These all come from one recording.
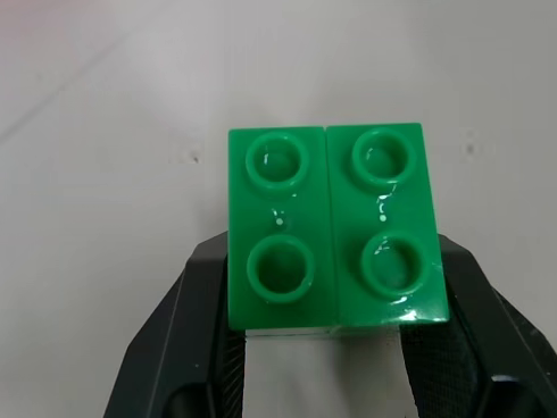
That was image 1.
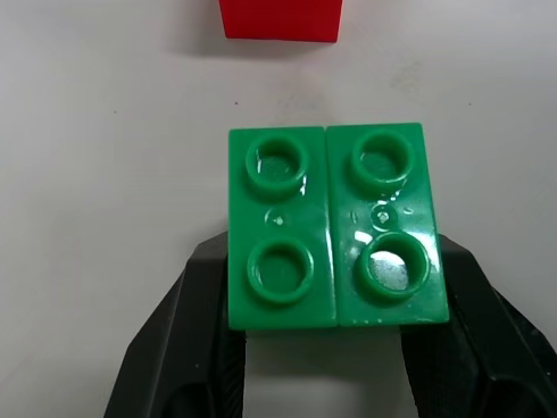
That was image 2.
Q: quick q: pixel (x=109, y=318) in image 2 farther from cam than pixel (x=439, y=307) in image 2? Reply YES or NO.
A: YES
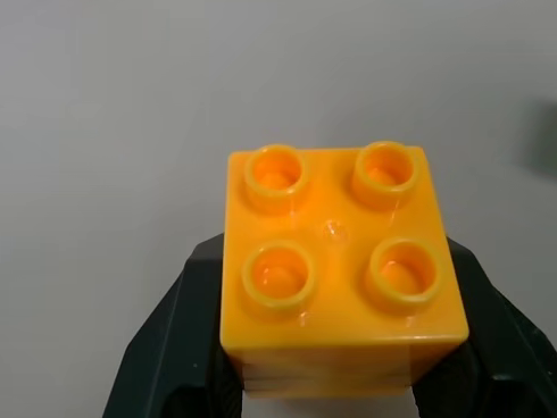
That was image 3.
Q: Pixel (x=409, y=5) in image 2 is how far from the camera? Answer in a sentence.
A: Pixel (x=409, y=5) in image 2 sits 0.126 metres from the camera.
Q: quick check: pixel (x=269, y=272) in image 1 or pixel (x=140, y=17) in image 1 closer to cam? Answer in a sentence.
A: Comparing pixel (x=269, y=272) in image 1 and pixel (x=140, y=17) in image 1, the smaller distance from the camera belongs to pixel (x=269, y=272) in image 1.
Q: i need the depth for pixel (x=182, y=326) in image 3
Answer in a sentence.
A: The z-distance from the camera to pixel (x=182, y=326) in image 3 is 0.065 metres.
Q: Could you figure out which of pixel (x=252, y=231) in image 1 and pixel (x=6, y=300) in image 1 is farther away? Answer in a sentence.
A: Of the pair pixel (x=252, y=231) in image 1 and pixel (x=6, y=300) in image 1, the one farther out is pixel (x=6, y=300) in image 1.
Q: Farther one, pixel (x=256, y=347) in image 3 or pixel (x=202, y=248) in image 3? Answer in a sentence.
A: Between pixel (x=202, y=248) in image 3 and pixel (x=256, y=347) in image 3, the one that lies farther from the camera is pixel (x=202, y=248) in image 3.
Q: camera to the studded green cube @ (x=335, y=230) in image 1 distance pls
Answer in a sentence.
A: Looking through the camera, the studded green cube @ (x=335, y=230) in image 1 is about 0.072 metres away.
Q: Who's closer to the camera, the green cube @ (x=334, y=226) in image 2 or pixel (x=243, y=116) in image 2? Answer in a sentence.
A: Looking at the green cube @ (x=334, y=226) in image 2 and pixel (x=243, y=116) in image 2, what sits nearer the lens is the green cube @ (x=334, y=226) in image 2.
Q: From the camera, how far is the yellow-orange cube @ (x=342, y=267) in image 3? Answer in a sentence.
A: Seen from the camera, the yellow-orange cube @ (x=342, y=267) in image 3 lies at a depth of 0.067 metres.
